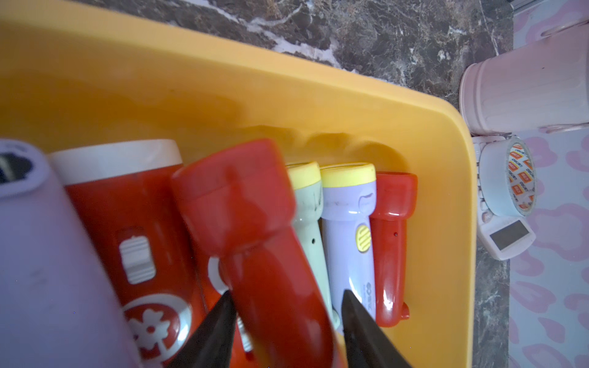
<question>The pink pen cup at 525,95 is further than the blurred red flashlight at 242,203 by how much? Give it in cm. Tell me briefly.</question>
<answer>About 14.2 centimetres further away.</answer>
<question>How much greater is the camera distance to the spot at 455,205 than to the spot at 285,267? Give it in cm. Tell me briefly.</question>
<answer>The spot at 455,205 is 6.9 centimetres farther back.</answer>
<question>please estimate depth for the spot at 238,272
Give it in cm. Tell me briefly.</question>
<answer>Its depth is about 7.9 centimetres.</answer>
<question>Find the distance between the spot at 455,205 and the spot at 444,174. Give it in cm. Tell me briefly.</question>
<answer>Estimated: 2.2 centimetres.</answer>
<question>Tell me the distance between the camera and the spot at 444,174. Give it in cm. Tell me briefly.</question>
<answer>Close to 15.1 centimetres.</answer>
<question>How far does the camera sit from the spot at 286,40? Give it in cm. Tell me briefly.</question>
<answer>Around 15.4 centimetres.</answer>
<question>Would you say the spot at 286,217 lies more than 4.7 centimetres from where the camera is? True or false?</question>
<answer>True.</answer>
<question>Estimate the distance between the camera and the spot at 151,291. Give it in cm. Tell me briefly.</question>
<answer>Looks like 8.8 centimetres.</answer>
